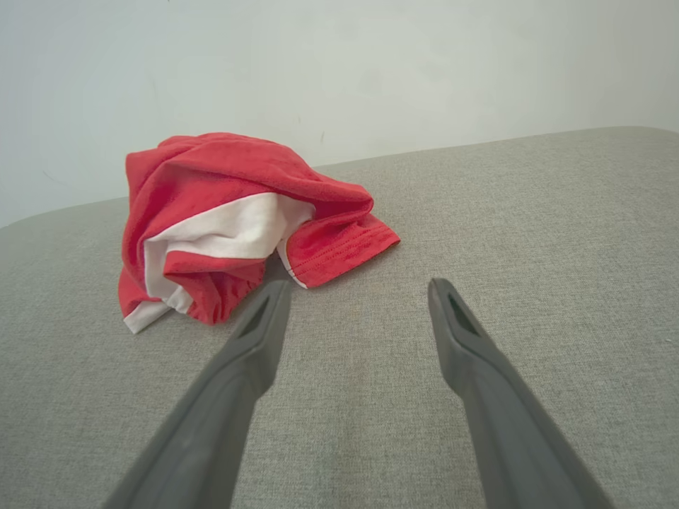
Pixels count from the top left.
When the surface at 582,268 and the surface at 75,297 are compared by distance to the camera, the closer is the surface at 582,268.
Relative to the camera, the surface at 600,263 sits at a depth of 21 centimetres.
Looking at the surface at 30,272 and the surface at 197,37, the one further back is the surface at 197,37.
